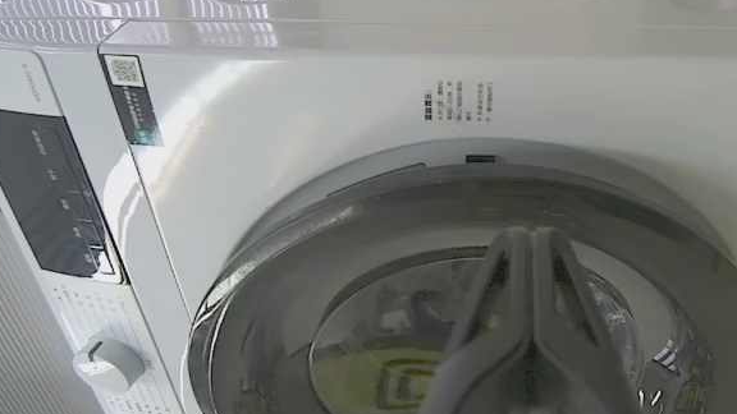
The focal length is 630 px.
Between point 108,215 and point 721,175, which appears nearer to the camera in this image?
point 721,175

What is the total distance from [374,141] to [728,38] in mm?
251

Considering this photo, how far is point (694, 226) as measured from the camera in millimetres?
388

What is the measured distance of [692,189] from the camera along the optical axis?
40.6 centimetres

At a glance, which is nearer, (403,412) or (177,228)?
(177,228)

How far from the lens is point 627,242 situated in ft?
1.296

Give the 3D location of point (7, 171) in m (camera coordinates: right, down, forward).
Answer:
(-0.247, -0.027, 0.495)

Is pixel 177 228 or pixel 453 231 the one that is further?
pixel 177 228

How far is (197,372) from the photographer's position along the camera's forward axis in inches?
19.86

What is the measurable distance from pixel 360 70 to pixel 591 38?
0.503ft

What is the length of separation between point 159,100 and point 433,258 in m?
0.207

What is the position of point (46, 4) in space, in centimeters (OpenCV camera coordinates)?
(-22.2, -14.4, 47.9)

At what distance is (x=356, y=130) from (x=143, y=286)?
23.0cm

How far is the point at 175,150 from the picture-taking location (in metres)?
0.452

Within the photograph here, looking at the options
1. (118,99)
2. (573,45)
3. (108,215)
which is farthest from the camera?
(108,215)

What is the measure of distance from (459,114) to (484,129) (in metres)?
0.019

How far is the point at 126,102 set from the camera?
1.435ft

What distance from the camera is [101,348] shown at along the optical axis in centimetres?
58.7

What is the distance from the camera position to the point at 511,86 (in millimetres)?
383

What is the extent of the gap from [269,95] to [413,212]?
119 millimetres

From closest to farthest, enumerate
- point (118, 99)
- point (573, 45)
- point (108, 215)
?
point (573, 45)
point (118, 99)
point (108, 215)

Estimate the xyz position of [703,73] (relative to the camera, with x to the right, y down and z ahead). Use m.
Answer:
(0.209, -0.083, 0.354)

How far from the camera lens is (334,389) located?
585 millimetres
